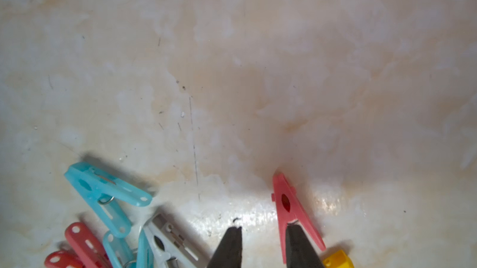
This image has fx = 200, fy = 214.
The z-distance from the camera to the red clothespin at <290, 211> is 13.2 centimetres.
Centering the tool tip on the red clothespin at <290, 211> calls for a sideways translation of 1.5 centimetres right.
